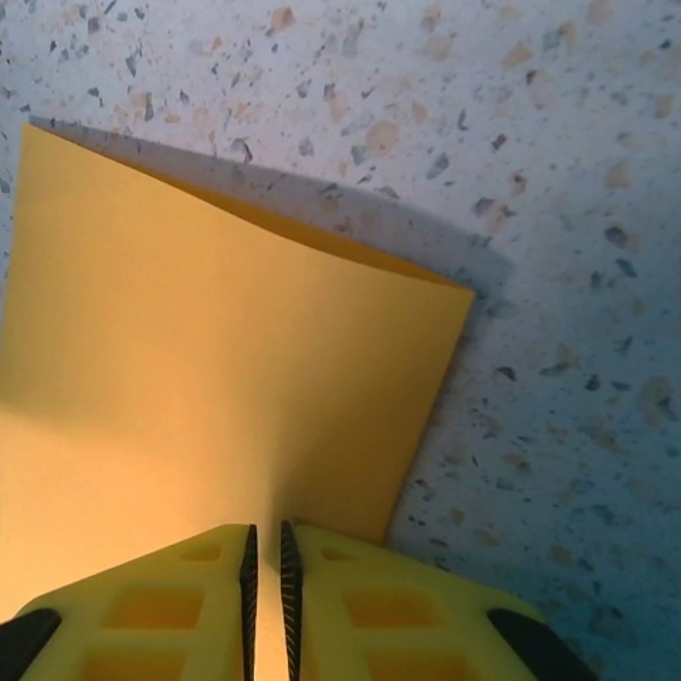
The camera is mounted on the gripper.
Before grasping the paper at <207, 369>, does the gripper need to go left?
Yes
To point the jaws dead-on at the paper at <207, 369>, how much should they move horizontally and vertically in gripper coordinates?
Left by 1.1 cm, up by 2.6 cm
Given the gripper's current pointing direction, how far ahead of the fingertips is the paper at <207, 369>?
1.6 cm
